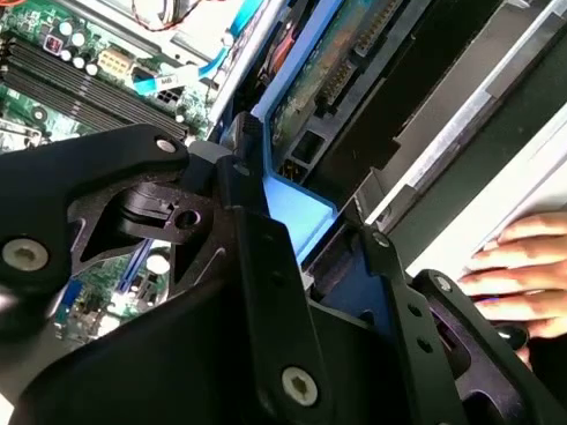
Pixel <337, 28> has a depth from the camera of 13.7cm.
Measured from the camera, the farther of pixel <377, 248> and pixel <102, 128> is pixel <102, 128>.
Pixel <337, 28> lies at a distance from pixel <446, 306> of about 8.5cm.
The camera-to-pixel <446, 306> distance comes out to 11.7cm.
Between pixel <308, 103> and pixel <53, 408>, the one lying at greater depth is pixel <308, 103>.
